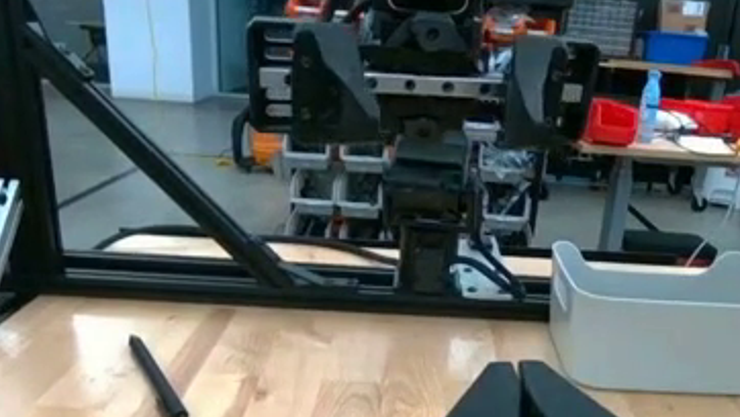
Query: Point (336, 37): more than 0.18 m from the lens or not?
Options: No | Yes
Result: Yes
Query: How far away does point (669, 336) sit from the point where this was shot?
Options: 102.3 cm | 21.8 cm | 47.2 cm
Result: 47.2 cm
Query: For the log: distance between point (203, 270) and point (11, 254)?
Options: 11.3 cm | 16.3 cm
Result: 16.3 cm
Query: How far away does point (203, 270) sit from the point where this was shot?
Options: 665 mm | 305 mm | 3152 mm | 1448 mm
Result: 665 mm
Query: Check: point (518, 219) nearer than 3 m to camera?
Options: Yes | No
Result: Yes
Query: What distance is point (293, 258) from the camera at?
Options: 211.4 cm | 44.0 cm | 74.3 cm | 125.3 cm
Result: 74.3 cm
